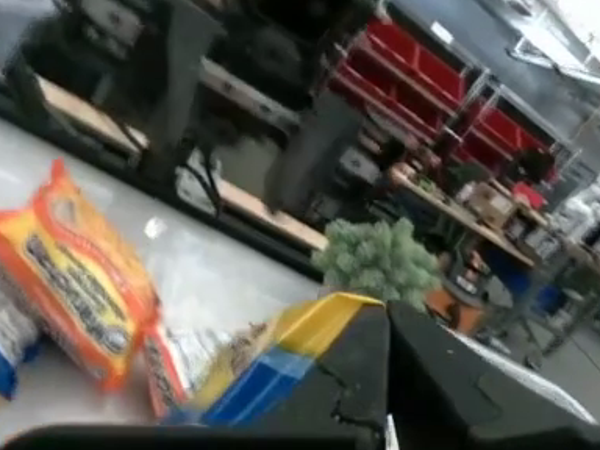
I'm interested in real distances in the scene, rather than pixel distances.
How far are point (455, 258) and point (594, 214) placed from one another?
107.5 cm

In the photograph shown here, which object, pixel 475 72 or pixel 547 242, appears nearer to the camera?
pixel 547 242

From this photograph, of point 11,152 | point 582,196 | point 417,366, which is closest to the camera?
point 417,366

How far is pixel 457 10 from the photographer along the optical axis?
15.218ft

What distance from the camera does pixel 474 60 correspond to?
4643mm

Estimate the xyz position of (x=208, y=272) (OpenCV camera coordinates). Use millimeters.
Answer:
(-97, 52, 551)

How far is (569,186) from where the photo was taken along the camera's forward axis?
189.64 inches

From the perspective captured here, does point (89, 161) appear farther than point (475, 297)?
No

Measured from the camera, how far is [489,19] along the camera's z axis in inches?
183.05

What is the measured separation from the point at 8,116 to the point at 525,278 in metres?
3.570

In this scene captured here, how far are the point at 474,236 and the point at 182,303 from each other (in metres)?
3.285

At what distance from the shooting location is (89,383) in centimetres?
34.5

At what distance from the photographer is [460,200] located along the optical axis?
3.547 metres

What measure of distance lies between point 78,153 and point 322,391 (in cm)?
59.7

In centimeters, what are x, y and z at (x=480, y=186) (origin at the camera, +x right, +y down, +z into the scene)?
(131.7, -27.8, 361.1)

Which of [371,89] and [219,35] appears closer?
[219,35]

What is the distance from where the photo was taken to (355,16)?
0.821ft

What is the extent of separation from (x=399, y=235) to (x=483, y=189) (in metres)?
3.274

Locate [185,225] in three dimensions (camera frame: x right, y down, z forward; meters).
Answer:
(-0.135, 0.001, 0.609)

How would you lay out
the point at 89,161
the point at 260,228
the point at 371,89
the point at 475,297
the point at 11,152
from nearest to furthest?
the point at 11,152, the point at 89,161, the point at 260,228, the point at 475,297, the point at 371,89

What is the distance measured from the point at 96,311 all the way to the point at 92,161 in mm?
311

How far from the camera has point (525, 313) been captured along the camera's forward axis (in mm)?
3556

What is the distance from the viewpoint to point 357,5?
0.245m
